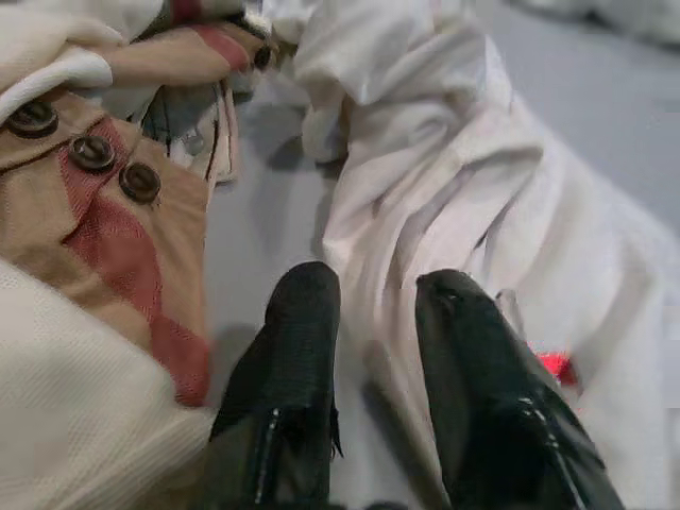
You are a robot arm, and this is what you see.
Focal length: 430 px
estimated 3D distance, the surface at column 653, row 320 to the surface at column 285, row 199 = 14 cm
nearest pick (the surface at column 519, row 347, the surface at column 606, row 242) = the surface at column 519, row 347
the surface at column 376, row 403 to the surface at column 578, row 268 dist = 8 cm
